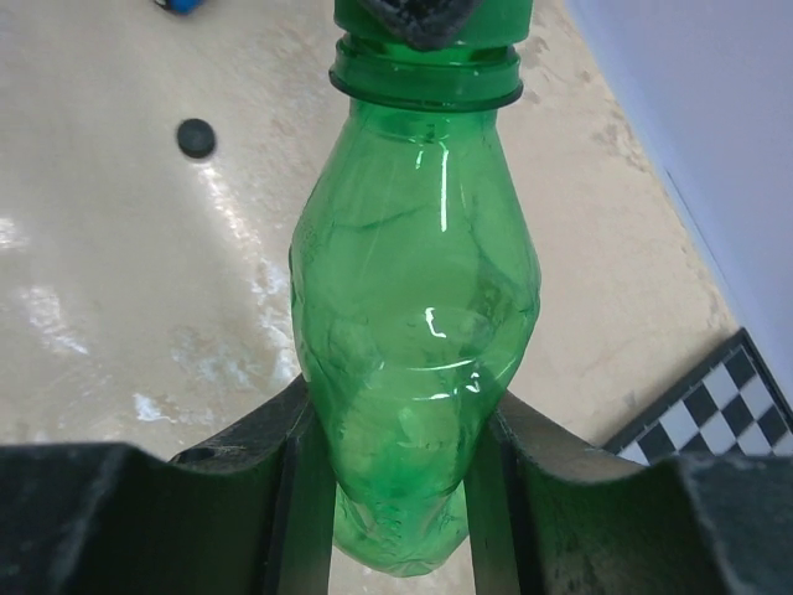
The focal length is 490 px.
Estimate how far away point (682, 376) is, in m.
0.511
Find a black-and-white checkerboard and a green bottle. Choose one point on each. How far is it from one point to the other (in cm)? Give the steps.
Black-and-white checkerboard: at (727, 408), depth ≈ 49.9 cm
Green bottle: at (414, 265), depth ≈ 8.6 cm
Offset in the image plane ≈ 35.0 cm
Depth offset = 49.9 - 8.6 = 41.3 cm
Total distance = √(offset in the image plane² + depth offset²) = √(35.0² + 41.3²) = 54.1 cm
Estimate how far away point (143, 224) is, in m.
0.376
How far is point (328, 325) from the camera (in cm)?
9.1
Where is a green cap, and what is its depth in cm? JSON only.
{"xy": [497, 24], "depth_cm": 7.0}
